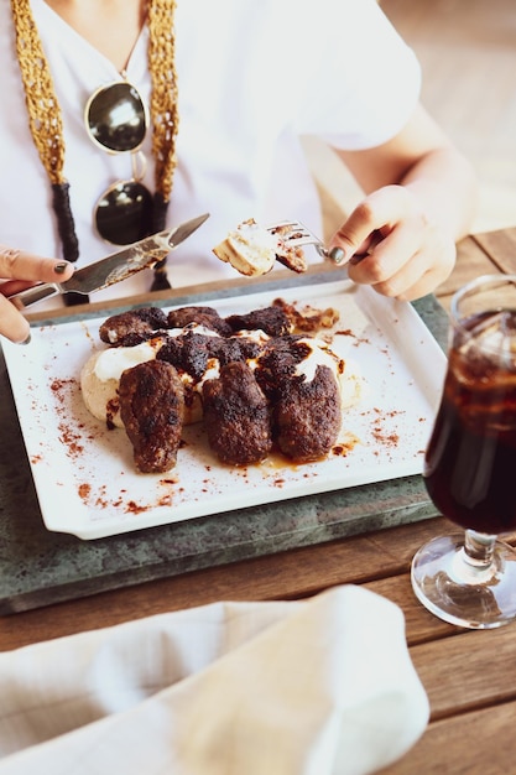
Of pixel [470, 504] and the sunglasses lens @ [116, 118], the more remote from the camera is the sunglasses lens @ [116, 118].
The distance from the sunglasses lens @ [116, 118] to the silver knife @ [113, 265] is 7 inches.
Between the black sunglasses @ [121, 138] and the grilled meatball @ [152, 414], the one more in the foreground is the grilled meatball.
